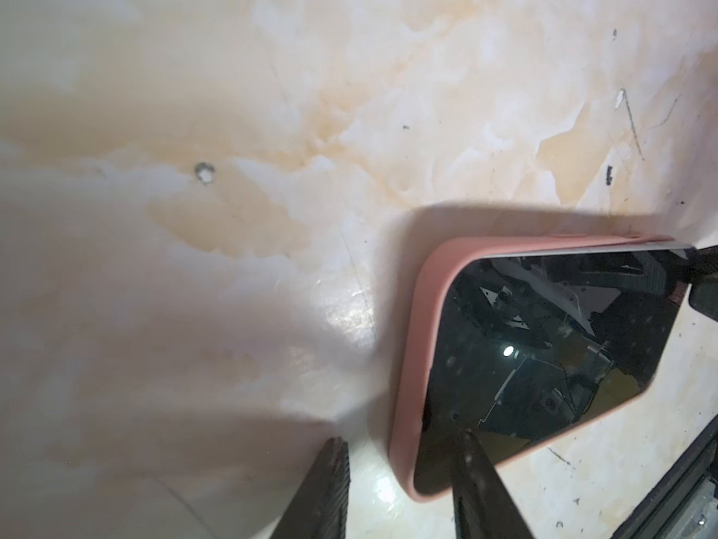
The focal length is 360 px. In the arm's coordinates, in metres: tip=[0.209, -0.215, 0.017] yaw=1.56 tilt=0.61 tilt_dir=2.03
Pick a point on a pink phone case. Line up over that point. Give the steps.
Pink phone case: pixel (418, 347)
Where the gripper would land: (380, 445)
Error right in the picture ≈ 0.009 m
Error up in the picture ≈ 0.027 m
Picture right, in the arm's axes = (cos(yaw), sin(yaw)) = (cos(1.56), sin(1.56)) = (0.011, 1.000)
Picture up, in the arm's axes = (-sin(yaw), cos(yaw)) = (-1.000, 0.011)
Move = error right × picture right + error up × picture up = 0.009 × (0.011, 1.000) + 0.027 × (-1.000, 0.011) = (-0.027, 0.009) m
New position = tip + move = (0.209, -0.215) + (-0.027, 0.009) = (0.182, -0.206) m
Length of the move = √((-0.027)² + 0.009²) = 0.028 m
Lined up already (within 0.02 m)? 0.028 ≥ 0.02, so no
